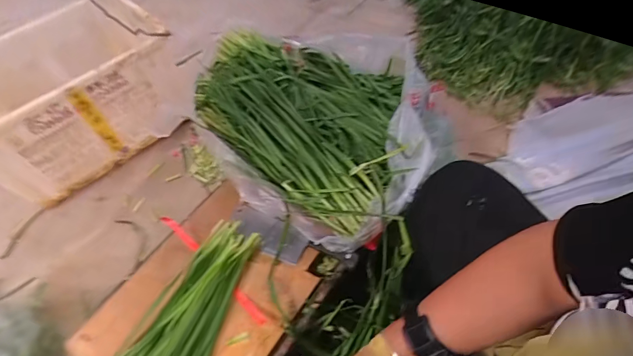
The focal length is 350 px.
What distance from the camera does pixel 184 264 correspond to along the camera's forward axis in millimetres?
689

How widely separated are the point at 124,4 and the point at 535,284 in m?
1.423

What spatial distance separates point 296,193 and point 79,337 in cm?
44.7

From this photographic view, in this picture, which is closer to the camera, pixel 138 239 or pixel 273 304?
pixel 273 304

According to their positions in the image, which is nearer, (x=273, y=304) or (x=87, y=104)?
(x=273, y=304)

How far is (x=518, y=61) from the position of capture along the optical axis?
1203 millimetres

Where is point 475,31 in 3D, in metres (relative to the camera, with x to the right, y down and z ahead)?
(0.591, -0.546, 1.297)

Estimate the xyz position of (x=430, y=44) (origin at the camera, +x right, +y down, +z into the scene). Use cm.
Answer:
(48.0, -56.0, 146.7)

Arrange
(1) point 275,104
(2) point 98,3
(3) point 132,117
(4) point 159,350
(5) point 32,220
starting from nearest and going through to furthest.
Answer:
1. (4) point 159,350
2. (1) point 275,104
3. (5) point 32,220
4. (2) point 98,3
5. (3) point 132,117

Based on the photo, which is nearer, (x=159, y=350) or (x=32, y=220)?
(x=159, y=350)

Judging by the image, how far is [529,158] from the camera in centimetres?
105.9

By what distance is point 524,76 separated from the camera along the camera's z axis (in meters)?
1.198

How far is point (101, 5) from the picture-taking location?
123.8cm

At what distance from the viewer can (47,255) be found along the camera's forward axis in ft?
3.305

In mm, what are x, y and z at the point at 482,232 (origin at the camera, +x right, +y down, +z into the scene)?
(311, 102, 654)

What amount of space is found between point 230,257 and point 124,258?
651 mm

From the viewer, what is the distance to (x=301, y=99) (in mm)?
767

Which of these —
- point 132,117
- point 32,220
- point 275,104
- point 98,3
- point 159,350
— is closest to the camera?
point 159,350

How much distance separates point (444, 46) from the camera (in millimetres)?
1414

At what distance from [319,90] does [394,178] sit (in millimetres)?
268

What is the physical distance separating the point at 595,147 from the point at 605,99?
7.47 inches

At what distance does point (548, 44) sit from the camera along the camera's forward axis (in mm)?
1202

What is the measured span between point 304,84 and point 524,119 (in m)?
0.792
